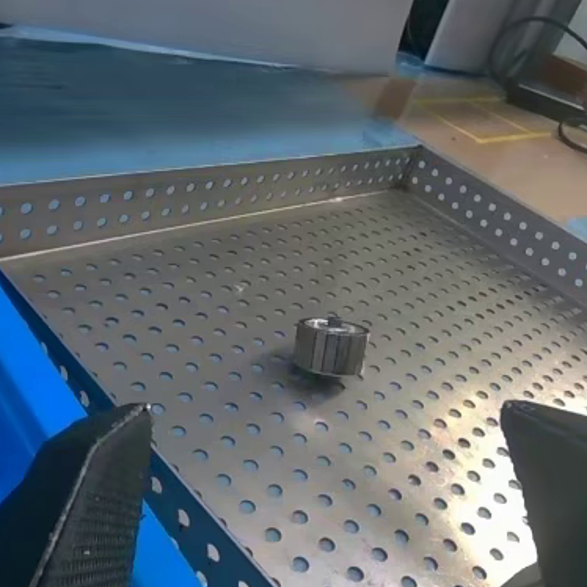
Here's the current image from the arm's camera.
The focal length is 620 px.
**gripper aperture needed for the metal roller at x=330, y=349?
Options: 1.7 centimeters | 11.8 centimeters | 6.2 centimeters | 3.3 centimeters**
3.3 centimeters

